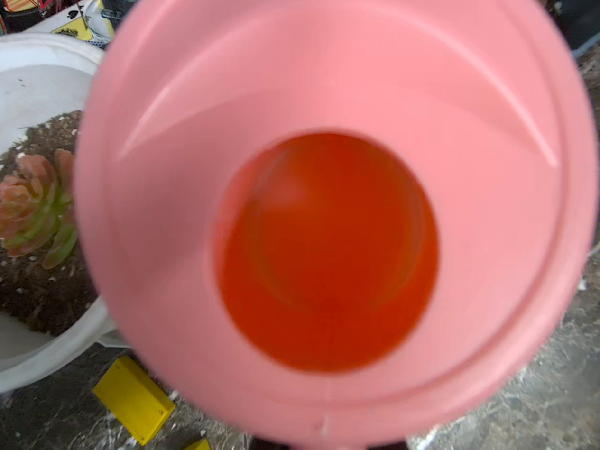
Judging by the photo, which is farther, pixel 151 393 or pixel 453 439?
pixel 151 393

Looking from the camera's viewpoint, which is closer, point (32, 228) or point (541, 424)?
point (32, 228)

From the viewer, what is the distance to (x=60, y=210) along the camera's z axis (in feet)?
0.649

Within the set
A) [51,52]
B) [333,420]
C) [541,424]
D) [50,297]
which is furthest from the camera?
[541,424]

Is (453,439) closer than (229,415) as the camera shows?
No

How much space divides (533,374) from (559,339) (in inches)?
1.30

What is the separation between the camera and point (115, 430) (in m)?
0.281

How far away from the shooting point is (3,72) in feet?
0.621

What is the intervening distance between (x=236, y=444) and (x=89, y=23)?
371 millimetres

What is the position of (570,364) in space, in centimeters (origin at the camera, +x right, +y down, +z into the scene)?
(21.0, 10.1, 23.3)

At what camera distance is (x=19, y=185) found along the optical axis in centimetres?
19.0

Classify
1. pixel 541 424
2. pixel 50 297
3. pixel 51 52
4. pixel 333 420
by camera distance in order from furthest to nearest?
pixel 541 424
pixel 50 297
pixel 51 52
pixel 333 420

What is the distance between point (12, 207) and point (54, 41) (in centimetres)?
8.8

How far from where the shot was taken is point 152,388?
274mm

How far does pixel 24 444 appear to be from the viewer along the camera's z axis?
11.43 inches

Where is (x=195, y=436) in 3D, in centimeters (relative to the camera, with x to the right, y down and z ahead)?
(-8.1, 15.7, 27.0)

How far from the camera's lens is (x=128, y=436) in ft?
0.913

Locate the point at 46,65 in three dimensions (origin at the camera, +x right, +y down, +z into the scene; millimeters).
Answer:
(-139, -83, 187)

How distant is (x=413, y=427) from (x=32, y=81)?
0.251m

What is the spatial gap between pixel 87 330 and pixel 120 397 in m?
0.158

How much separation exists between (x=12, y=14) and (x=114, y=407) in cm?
35.9

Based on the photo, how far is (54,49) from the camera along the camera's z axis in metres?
0.177

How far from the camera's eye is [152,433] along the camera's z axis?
0.263 meters
